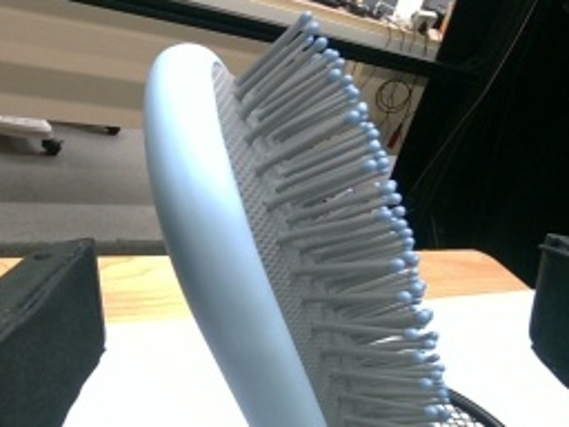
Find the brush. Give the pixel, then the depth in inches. (263, 239), 2.9 inches
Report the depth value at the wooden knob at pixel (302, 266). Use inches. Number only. Not in this picture
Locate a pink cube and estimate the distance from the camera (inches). Not in this picture
